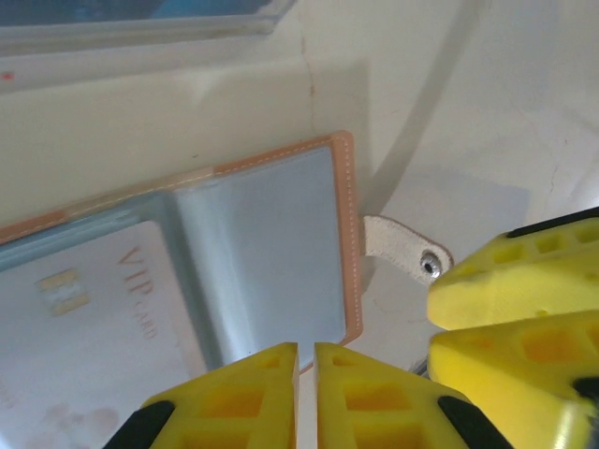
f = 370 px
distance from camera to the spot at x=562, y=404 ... 7.0 centimetres.
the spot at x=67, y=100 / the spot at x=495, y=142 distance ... 23.1 centimetres.
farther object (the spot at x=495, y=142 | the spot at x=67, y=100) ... The spot at x=495, y=142.
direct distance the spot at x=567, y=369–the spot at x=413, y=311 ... 15.9 centimetres.
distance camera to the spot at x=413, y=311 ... 23.1 centimetres.
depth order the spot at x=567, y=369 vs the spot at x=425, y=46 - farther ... The spot at x=425, y=46.
